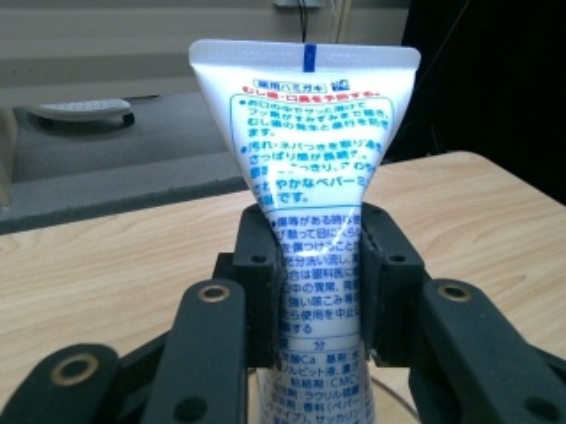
closest between the surface at 96,89 and the tube located at 313,149 ... the tube located at 313,149
farther object (the surface at 71,22 | the surface at 554,310) ... the surface at 71,22
far object the surface at 361,276 vs the surface at 453,16 ... the surface at 453,16
the surface at 363,71 distance from viewpoint ... 10.2 cm
the surface at 306,227 camera range ... 9.0 cm
true distance the surface at 554,310 to the tube located at 313,149 ... 28.8 cm
